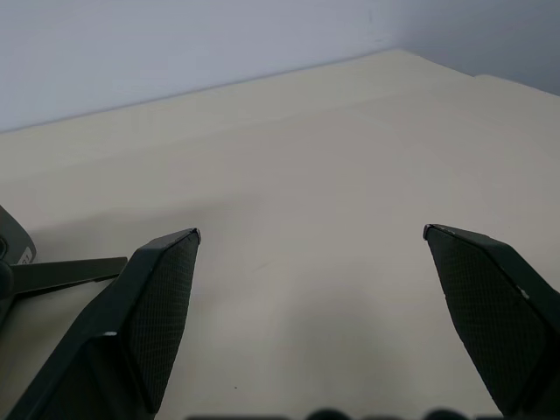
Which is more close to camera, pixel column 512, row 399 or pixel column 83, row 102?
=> Pixel column 512, row 399
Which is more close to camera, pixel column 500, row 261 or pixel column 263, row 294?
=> Pixel column 500, row 261
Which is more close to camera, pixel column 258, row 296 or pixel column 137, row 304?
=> Pixel column 137, row 304
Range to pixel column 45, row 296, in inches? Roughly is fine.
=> 8 inches
